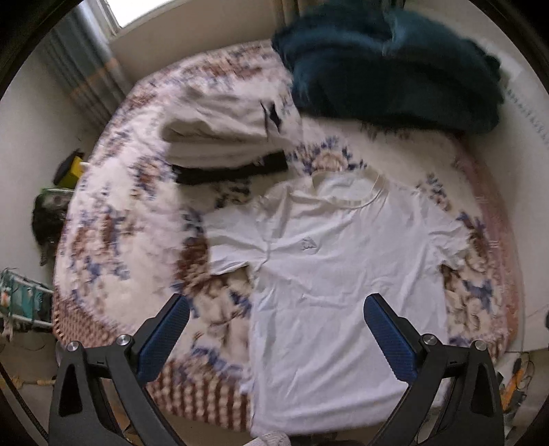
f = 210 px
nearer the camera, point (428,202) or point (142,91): point (428,202)
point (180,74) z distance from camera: 81 cm
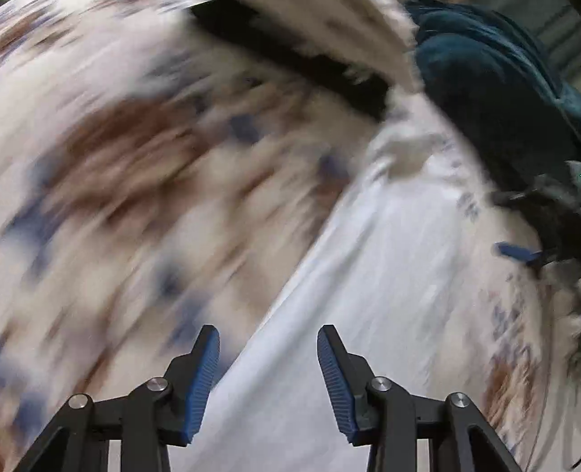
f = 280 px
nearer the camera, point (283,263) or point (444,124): point (283,263)
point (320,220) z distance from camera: 25 cm
